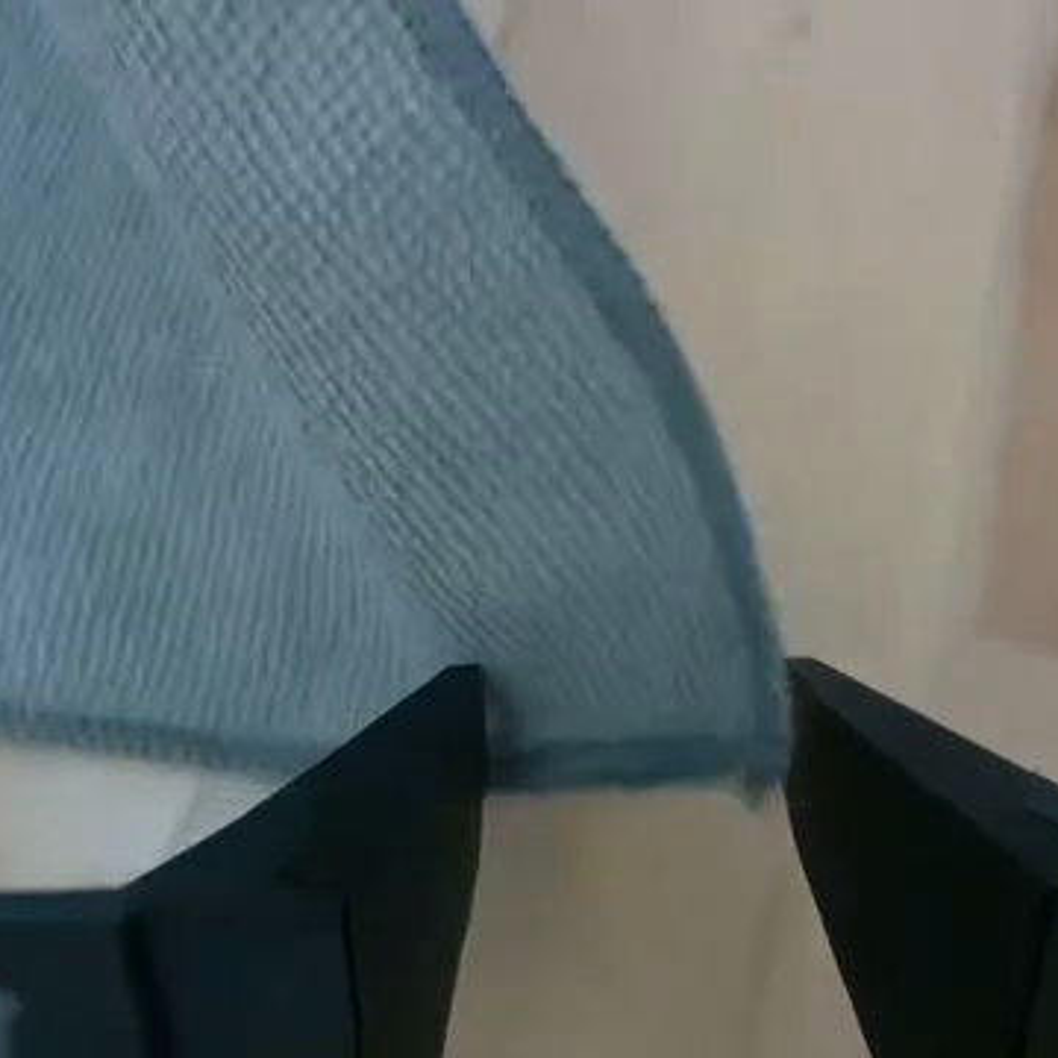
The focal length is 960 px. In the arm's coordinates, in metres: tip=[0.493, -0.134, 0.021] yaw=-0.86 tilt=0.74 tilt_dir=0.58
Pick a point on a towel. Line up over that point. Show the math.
Towel: at (148, 409)
Spot straight below the gripper: (609, 722)
Error right in the picture ≈ -0.061 m
Error up in the picture ≈ 0.041 m
Picture right, in the arm's axes = (cos(yaw), sin(yaw)) = (cos(-0.86), sin(-0.86)) = (0.652, -0.758)
Picture up, in the arm's axes = (-sin(yaw), cos(yaw)) = (0.758, 0.652)
Move = error right × picture right + error up × picture up = -0.061 × (0.652, -0.758) + 0.041 × (0.758, 0.652) = (-0.009, 0.073) m
Goal = tip + move = (0.493, -0.134) + (-0.009, 0.073) = (0.484, -0.061) m
Length of the move = √((-0.009)² + 0.073²) = 0.074 m
Lined up to begin with (within 0.02 m)? 0.074 ≥ 0.02, so no
